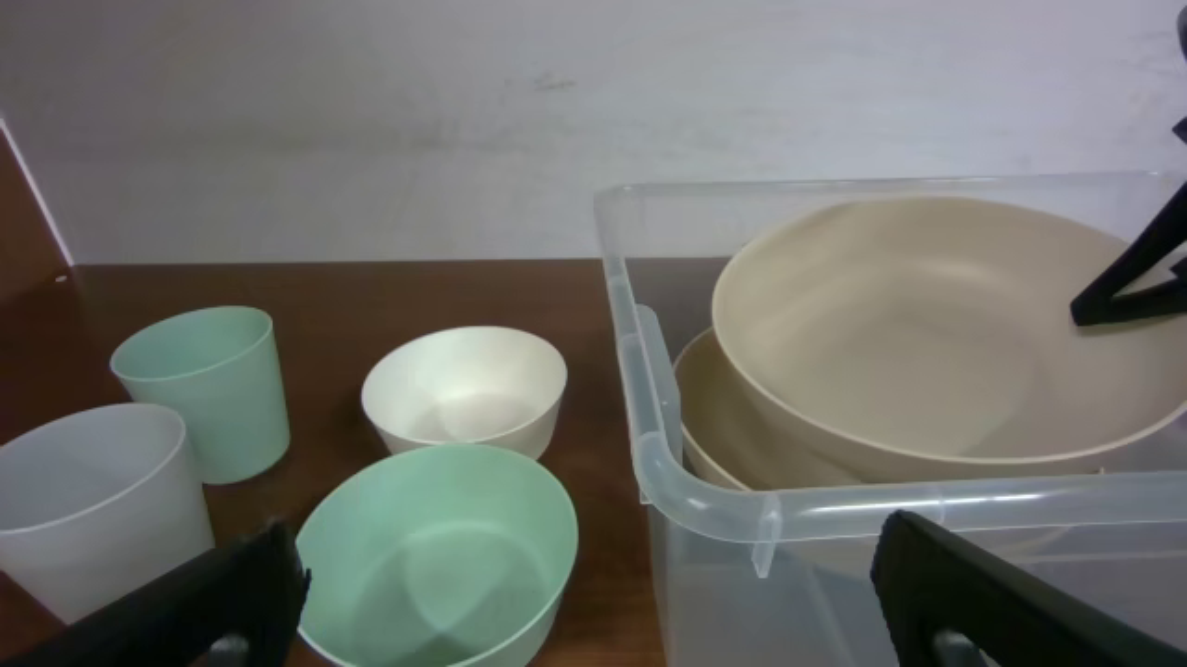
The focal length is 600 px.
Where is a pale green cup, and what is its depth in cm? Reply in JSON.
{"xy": [219, 391], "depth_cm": 31.1}
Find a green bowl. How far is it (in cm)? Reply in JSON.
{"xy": [438, 540], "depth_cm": 30.5}
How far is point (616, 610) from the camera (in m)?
0.275
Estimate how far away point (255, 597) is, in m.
0.082
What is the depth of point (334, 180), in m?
0.598
